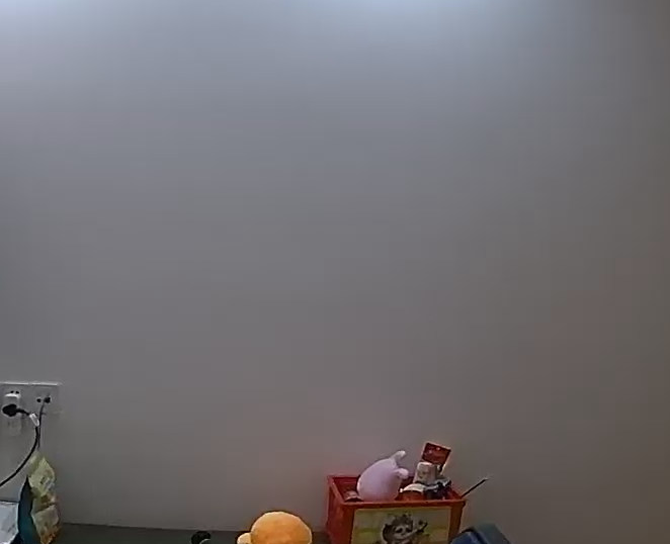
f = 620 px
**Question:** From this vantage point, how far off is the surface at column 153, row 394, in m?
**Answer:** Approximately 1.528 m

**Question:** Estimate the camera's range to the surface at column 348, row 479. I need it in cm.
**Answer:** Approximately 159.8 cm

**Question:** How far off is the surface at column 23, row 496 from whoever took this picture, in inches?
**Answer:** Approximately 49.7 in

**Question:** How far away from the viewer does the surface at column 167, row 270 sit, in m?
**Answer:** Approximately 1.549 m

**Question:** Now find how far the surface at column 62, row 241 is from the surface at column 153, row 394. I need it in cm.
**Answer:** Approximately 46.8 cm

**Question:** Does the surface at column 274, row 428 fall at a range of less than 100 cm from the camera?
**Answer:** No

